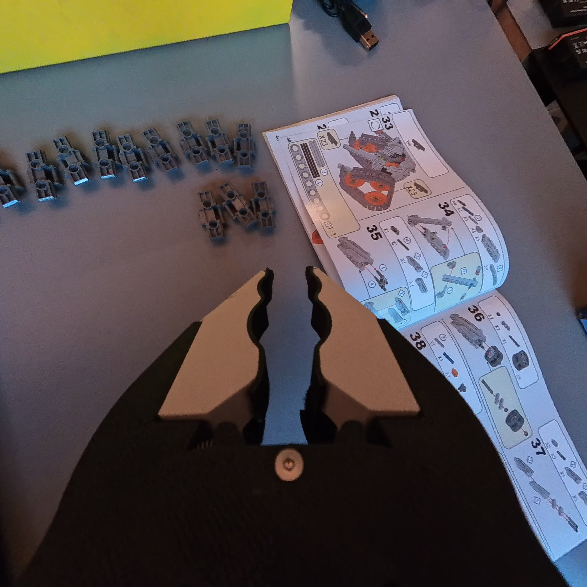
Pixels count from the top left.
How far away does the point at (61, 64) sit from the point where this was shot? In inches, please. Roughly is fine. Tell me briefly.
Answer: Roughly 8 inches from the viewpoint.
How far back is the point at (392, 110) relative to the point at (52, 245), as seen by the camera? In inches, please. Roughly is fine. Tell me briefly.
Answer: Roughly 2 inches.
Report the depth value at the point at (113, 236). In inches, please. Roughly is fine. Tell me briefly.
Answer: About 7 inches from the camera.
The point at (32, 317) is how far from the camera? In inches, please. Roughly is fine. Tell me briefly.
Answer: The camera is 6 inches from the point at (32, 317).
From the camera, how far is the point at (222, 255)? In inches, please. Roughly is fine. Tell me briefly.
Answer: Roughly 7 inches from the viewpoint.
How far into the scene is the point at (506, 137), counting from the camera? In inches, please. Roughly is fine. Tell me briefly.
Answer: Its depth is about 9 inches.
